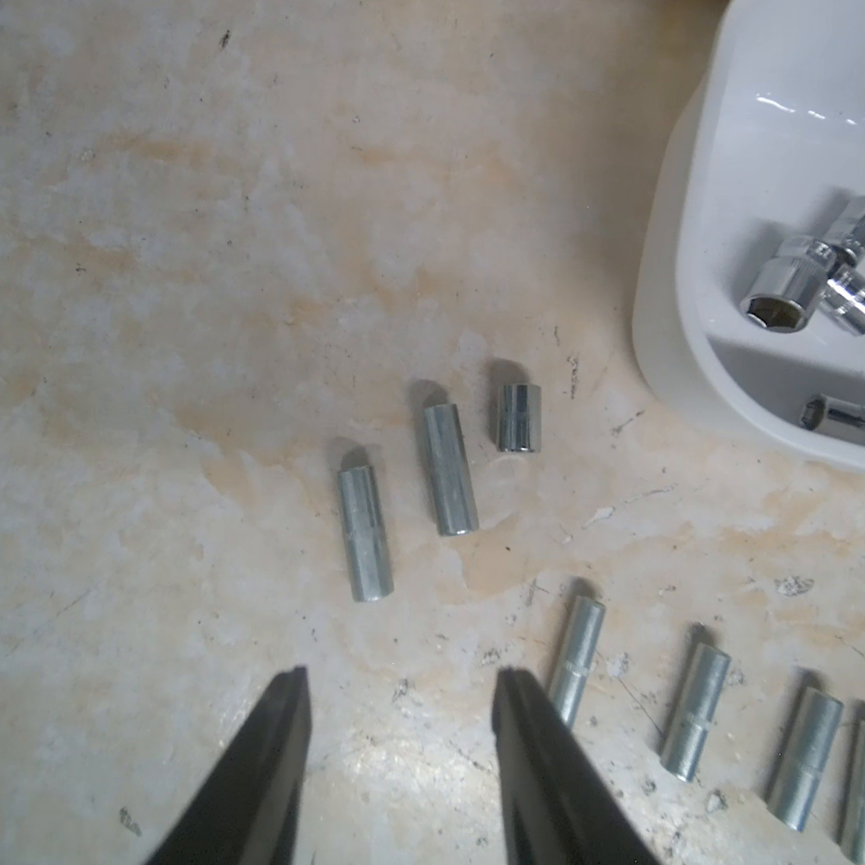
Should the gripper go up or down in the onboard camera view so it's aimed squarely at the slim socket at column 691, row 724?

down

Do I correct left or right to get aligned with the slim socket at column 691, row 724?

right

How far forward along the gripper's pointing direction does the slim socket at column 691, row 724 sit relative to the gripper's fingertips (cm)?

6.2

